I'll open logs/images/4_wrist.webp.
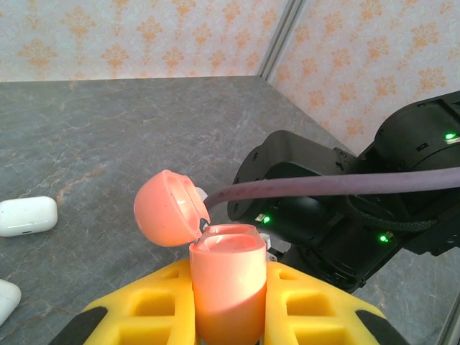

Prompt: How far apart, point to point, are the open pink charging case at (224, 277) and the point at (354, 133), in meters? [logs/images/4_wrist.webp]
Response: around 0.793 m

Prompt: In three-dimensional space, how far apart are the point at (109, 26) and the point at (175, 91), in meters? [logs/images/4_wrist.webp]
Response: around 0.180 m

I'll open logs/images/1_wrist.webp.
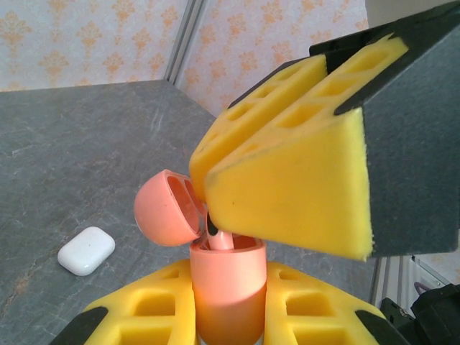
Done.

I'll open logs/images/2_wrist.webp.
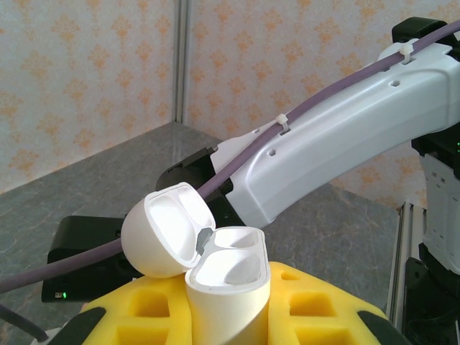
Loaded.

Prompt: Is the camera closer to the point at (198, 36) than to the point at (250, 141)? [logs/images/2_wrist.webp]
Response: no

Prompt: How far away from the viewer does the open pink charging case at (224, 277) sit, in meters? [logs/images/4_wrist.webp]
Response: around 0.068 m

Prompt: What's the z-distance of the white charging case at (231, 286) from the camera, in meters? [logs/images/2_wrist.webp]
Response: around 0.063 m

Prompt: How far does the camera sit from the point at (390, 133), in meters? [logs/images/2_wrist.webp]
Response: around 0.197 m

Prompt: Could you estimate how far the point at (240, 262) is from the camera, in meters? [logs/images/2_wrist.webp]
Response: around 0.072 m

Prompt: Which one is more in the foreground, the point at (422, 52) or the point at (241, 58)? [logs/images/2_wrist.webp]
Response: the point at (422, 52)

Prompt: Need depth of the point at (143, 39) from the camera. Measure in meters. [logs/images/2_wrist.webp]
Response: around 0.746 m

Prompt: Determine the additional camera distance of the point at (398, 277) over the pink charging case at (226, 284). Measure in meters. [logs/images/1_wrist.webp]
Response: around 0.505 m

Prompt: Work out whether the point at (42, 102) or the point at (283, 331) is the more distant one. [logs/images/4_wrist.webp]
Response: the point at (42, 102)

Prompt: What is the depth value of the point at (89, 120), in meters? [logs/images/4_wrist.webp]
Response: around 0.481 m

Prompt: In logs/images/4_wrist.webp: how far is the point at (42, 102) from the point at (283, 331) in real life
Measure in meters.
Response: around 0.547 m

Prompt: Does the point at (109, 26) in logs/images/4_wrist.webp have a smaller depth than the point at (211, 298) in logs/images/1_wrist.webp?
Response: no

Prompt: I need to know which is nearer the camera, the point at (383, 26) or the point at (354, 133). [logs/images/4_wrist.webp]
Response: the point at (383, 26)

